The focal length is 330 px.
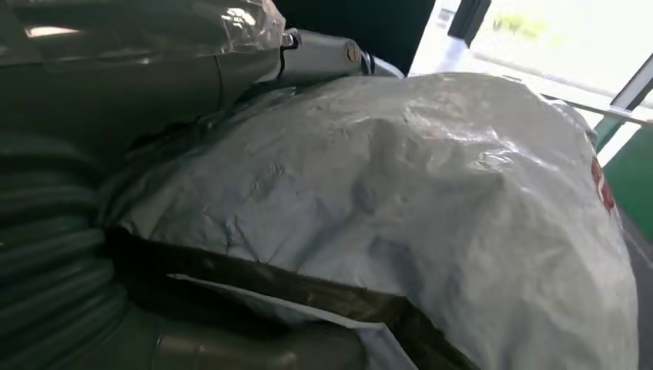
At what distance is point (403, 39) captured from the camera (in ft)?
0.886

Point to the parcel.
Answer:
(431, 207)
